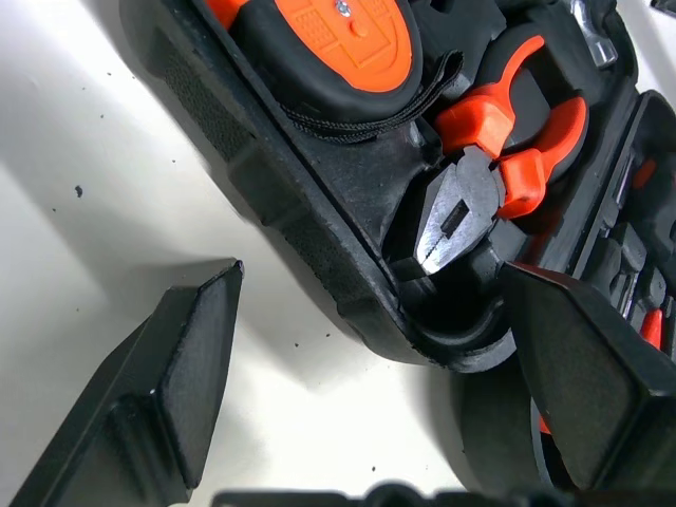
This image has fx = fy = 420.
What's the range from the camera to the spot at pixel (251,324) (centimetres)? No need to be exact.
Approx. 11 cm.

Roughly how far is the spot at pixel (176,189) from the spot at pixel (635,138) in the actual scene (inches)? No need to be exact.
Approx. 9 in.

